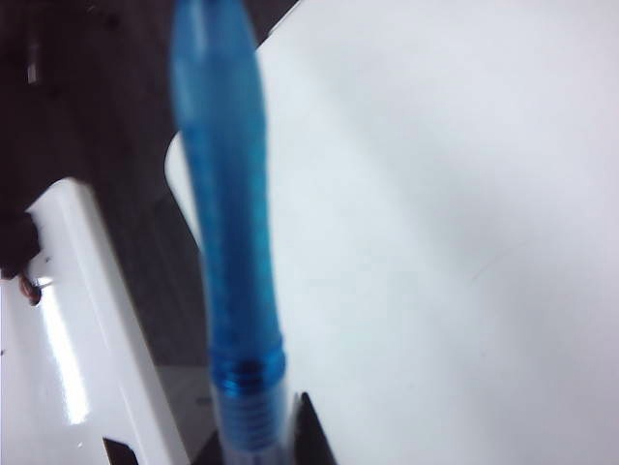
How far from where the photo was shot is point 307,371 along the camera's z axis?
39.2 cm

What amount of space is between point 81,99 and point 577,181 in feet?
5.682

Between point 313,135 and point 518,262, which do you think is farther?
point 313,135

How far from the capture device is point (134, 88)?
149.5 centimetres

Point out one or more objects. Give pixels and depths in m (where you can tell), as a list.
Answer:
- white table (434, 222): 0.375 m
- pen (227, 222)

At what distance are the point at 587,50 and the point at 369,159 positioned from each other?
0.193 meters

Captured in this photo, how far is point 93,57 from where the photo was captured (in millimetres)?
1651

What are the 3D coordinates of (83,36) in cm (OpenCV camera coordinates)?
(-89.9, -75.6, 171.5)

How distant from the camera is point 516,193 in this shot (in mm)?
351

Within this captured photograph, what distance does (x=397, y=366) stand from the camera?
0.359 m

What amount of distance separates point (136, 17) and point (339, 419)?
5.440 ft

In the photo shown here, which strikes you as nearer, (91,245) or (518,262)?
(518,262)

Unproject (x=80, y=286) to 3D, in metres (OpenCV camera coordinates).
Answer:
(-0.219, 0.052, 0.414)

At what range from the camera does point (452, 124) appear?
389 millimetres

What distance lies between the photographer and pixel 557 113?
35.1 cm

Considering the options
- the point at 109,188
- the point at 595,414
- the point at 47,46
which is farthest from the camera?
the point at 47,46

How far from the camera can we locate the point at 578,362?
0.999 ft

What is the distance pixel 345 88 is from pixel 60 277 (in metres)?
0.337
